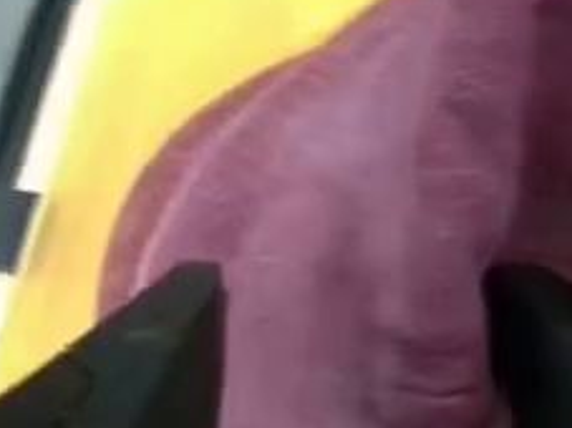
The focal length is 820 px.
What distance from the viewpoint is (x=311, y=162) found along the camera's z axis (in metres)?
0.110

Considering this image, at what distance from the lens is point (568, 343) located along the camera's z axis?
77mm

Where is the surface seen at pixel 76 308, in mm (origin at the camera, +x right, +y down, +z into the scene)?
(-59, 26, 230)

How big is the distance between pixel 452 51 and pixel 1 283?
18.8 cm

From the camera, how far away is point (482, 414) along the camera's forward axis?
9.0 cm

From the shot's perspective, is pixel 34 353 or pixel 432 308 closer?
pixel 432 308

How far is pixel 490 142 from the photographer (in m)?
0.091

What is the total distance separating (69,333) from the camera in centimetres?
22.8

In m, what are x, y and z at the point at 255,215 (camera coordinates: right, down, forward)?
(-0.004, 0.000, 0.117)

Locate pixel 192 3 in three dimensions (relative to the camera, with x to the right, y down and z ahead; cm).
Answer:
(-2.9, -6.6, 25.1)

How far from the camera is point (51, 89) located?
26.3cm

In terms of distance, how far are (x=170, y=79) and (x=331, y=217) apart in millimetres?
154

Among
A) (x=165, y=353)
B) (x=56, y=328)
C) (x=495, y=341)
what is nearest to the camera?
(x=165, y=353)

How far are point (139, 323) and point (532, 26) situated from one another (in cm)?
5.8

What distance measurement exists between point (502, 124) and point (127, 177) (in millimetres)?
163

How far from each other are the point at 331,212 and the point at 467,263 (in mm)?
21

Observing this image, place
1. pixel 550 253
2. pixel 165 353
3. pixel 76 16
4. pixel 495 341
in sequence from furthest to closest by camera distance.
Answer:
1. pixel 76 16
2. pixel 550 253
3. pixel 495 341
4. pixel 165 353

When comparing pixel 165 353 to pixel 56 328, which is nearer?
pixel 165 353

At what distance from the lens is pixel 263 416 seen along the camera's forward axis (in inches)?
4.24

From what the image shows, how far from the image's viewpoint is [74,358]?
73 mm

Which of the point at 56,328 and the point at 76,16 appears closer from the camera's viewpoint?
the point at 56,328

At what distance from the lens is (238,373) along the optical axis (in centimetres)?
11.2
